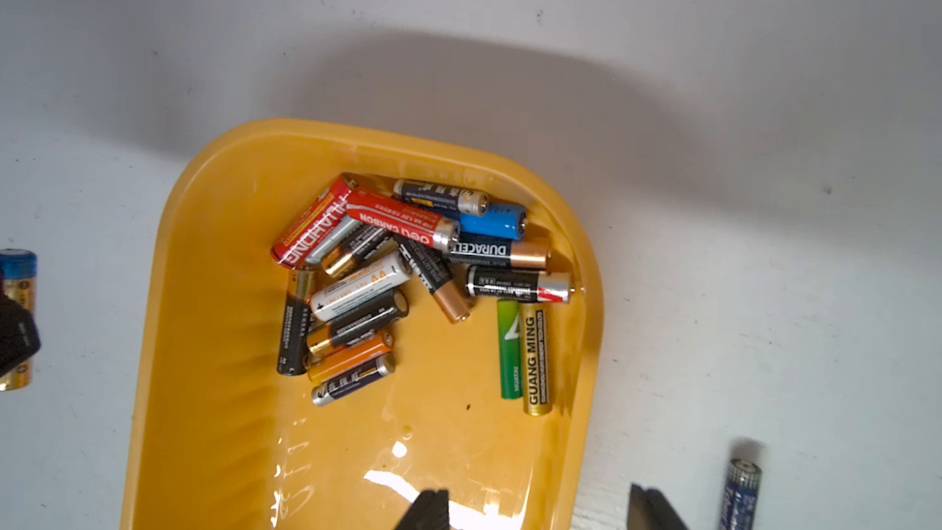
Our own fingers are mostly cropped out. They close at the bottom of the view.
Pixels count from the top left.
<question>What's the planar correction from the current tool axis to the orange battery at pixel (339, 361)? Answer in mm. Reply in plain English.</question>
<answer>Aligning the claw with the orange battery at pixel (339, 361) in the gripper's frame takes 94 mm left and 43 mm down.</answer>
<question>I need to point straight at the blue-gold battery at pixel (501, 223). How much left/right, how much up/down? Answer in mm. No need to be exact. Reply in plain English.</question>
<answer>Before approaching the blue-gold battery at pixel (501, 223), the arm must first move 14 mm left and 22 mm up.</answer>
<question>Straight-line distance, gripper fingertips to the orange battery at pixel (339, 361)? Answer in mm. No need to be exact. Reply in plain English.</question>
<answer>The distance separating the orange battery at pixel (339, 361) from the fingertips is 146 mm.</answer>
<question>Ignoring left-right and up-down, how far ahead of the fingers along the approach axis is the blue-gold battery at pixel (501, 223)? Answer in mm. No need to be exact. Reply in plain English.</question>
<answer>Ignoring sideways offset, the blue-gold battery at pixel (501, 223) is ahead of the fingertips along the approach axis by 109 mm.</answer>
